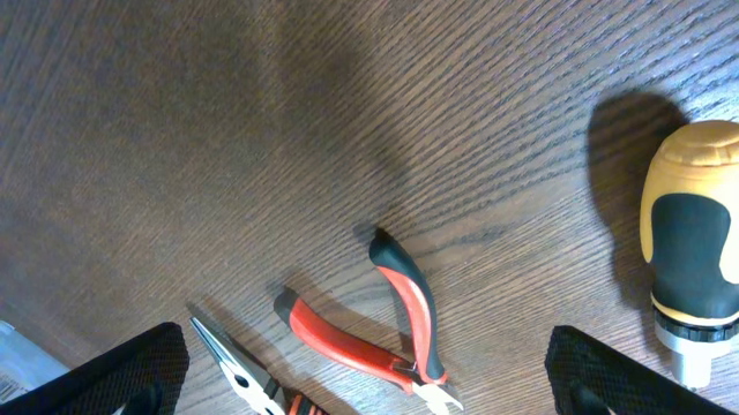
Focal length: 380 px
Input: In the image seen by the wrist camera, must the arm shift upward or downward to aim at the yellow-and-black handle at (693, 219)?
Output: up
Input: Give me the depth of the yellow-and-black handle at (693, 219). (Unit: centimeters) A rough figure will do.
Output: around 11 cm
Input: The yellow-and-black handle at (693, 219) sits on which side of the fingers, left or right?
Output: right
